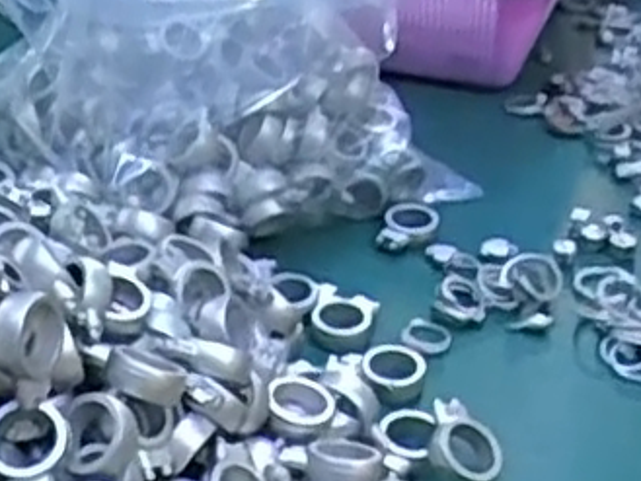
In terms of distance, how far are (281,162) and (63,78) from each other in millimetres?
113

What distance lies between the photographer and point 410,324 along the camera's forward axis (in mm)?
514

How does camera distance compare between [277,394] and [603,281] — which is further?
[603,281]

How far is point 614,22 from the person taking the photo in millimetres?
739

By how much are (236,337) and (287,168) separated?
6.35 inches

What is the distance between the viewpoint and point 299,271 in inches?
20.77

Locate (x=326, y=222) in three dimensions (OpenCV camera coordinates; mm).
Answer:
(3, -9, 582)

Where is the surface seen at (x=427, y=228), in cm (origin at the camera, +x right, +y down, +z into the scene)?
(5.0, -0.6, 56.5)

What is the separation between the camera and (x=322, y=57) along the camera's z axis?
1.907 feet

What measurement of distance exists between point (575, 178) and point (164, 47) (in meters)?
0.220

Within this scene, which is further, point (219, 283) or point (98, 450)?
point (219, 283)

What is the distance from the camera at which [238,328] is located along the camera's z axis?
42.2 cm

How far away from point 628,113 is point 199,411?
0.353m

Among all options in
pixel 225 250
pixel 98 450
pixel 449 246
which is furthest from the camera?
pixel 449 246

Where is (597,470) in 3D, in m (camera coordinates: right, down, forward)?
(0.102, 0.086, 0.451)

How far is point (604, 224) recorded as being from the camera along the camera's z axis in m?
0.562

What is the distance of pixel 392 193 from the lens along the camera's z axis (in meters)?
0.586

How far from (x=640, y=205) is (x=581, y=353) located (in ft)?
0.374

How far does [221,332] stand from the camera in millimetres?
421

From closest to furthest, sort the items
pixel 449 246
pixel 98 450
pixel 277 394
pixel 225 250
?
pixel 98 450 → pixel 277 394 → pixel 225 250 → pixel 449 246

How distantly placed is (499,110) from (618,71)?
7.3 cm

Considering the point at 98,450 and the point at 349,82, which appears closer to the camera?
the point at 98,450

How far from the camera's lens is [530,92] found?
67.7cm
